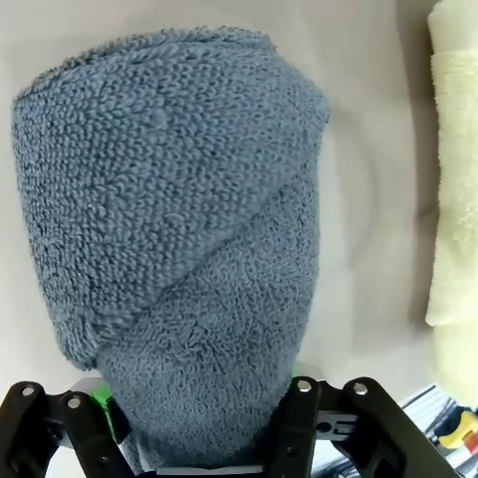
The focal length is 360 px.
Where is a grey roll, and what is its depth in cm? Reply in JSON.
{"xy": [175, 239], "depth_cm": 7.4}
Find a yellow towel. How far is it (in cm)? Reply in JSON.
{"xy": [473, 199], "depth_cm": 12.1}
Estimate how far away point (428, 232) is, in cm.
17.1
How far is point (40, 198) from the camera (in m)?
0.074
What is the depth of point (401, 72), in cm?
13.3
